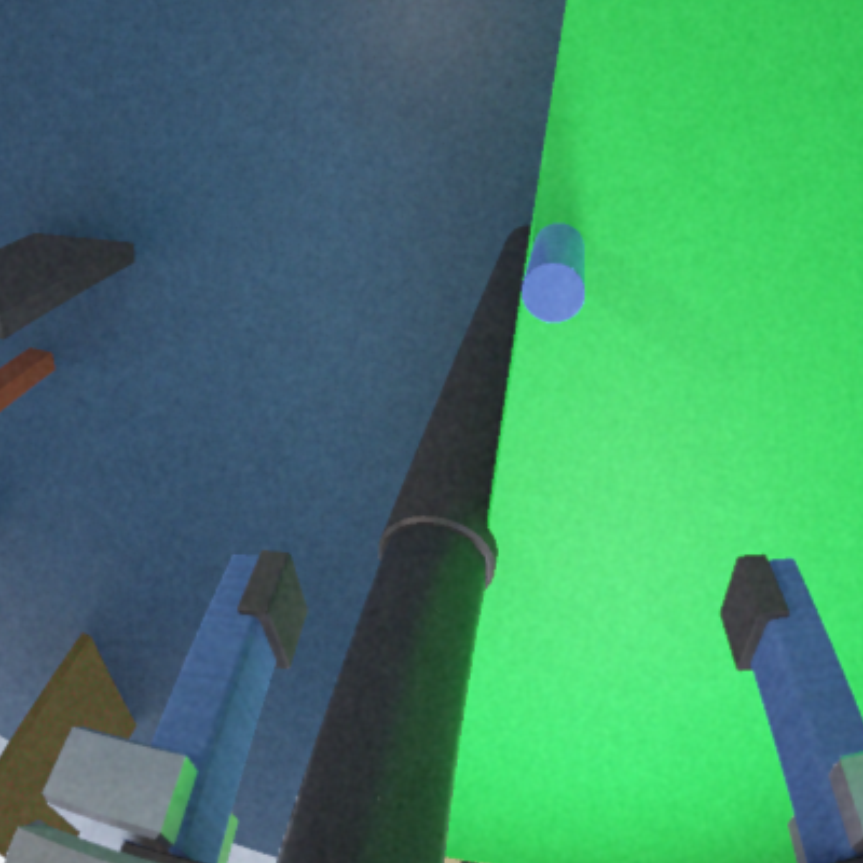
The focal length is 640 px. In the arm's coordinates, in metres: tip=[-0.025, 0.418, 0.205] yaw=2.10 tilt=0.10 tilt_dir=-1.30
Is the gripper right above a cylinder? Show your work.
Cylinder: at (555, 275)
Spot straight below the gripper: (554, 279)
Gap right in the picture ~ 0.000 m
Gap up in the picture ~ 0.002 m
Picture right, in the arm's axes = (cos(yaw), sin(yaw)) = (cos(2.10), sin(2.10)) = (-0.505, 0.863)
Picture up, in the arm's axes = (-sin(yaw), cos(yaw)) = (-0.863, -0.505)
Move = gap right * picture right + gap up * picture up = 0.000 * (-0.505, 0.863) + 0.002 * (-0.863, -0.505) = (-0.002, -0.001) m
Goal = tip + move = (-0.025, 0.418) + (-0.002, -0.001) = (-0.027, 0.417) m
Distance to move = sqrt((-0.002)**2 + (-0.001)**2) = 0.002 m
Lined up (within 0.02 m)? 0.002 < 0.02, so yes
